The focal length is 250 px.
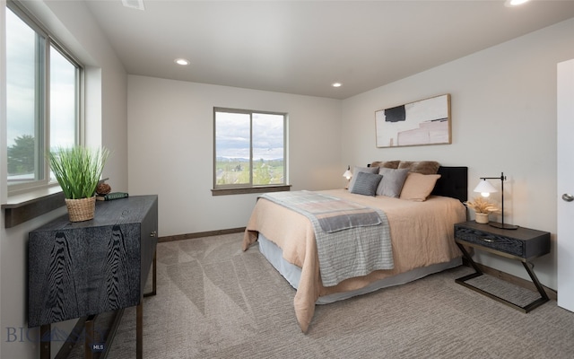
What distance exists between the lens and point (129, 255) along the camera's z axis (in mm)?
1324

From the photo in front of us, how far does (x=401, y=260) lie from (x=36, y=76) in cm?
315

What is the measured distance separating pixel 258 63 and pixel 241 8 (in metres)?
1.14

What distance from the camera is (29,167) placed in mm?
1524

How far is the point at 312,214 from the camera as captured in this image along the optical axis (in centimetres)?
229

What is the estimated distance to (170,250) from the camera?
135 inches

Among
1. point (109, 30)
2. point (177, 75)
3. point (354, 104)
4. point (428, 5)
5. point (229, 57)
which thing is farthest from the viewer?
point (354, 104)

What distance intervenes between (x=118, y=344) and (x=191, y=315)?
0.49 metres

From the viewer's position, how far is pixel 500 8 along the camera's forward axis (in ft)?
6.66

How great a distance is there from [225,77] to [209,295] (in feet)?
9.78

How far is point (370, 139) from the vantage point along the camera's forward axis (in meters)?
4.39

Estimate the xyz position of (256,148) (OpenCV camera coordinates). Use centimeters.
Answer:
(-55, -57, 452)

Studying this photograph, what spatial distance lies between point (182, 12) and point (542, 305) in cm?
401

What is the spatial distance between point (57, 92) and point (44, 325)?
1.61 metres

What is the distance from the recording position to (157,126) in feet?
12.4

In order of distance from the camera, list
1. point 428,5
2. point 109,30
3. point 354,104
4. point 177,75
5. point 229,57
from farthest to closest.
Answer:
point 354,104 > point 177,75 > point 229,57 > point 109,30 > point 428,5

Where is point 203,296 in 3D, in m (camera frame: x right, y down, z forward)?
(-0.78, 1.09, 2.29)

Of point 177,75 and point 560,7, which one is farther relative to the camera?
point 177,75

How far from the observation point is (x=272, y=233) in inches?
110

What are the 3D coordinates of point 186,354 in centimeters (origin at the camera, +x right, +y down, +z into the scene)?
(-65, 114, 161)

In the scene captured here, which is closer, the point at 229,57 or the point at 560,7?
the point at 560,7

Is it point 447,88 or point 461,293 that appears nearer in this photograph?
point 461,293

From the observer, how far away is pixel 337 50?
9.25ft
